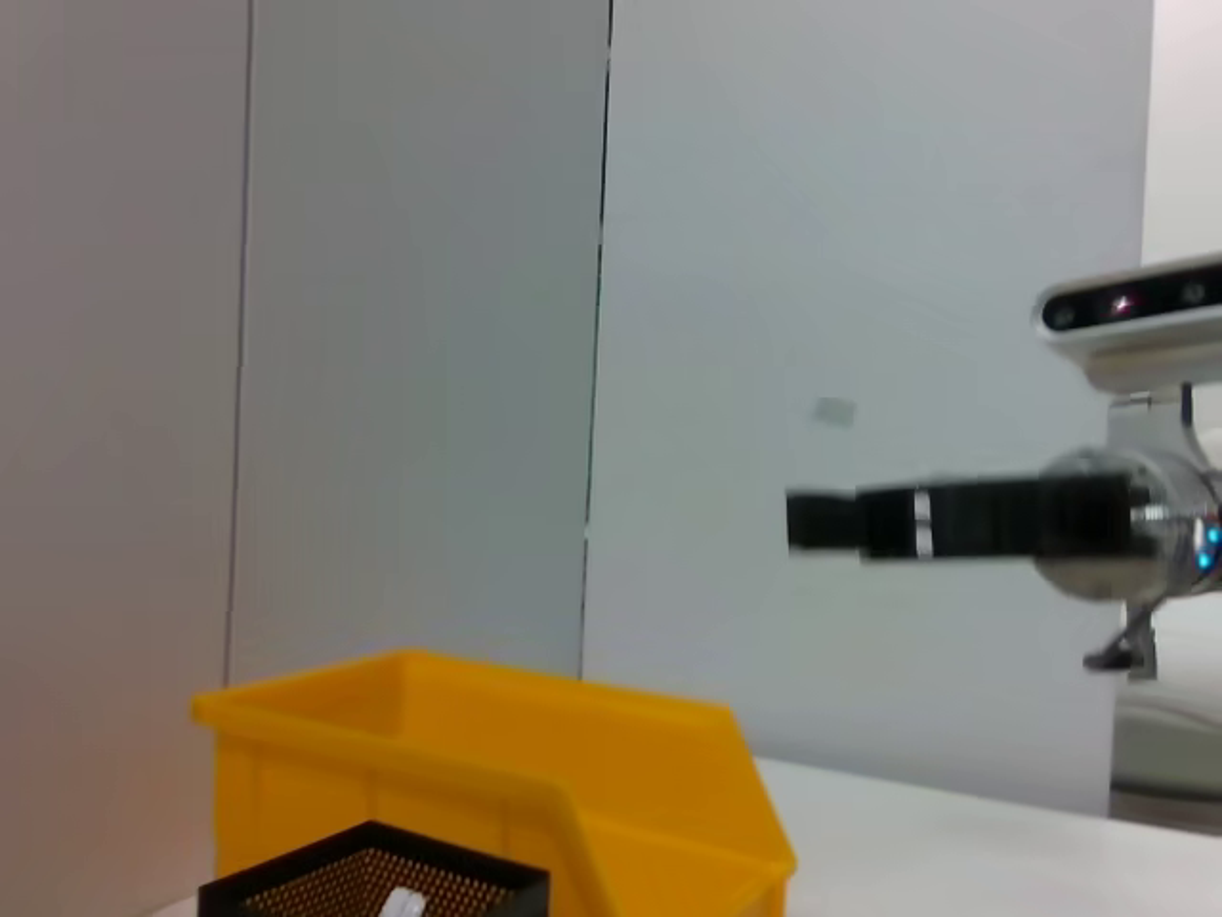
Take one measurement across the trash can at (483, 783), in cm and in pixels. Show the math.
Physical size ≈ 24.1 cm
Edges: (215, 751), (779, 819)
Size in the image = sqrt((779 - 215)^2 + (819 - 751)^2) = 568 px
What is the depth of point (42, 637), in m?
0.51
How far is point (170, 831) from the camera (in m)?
0.58
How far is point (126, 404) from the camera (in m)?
0.54
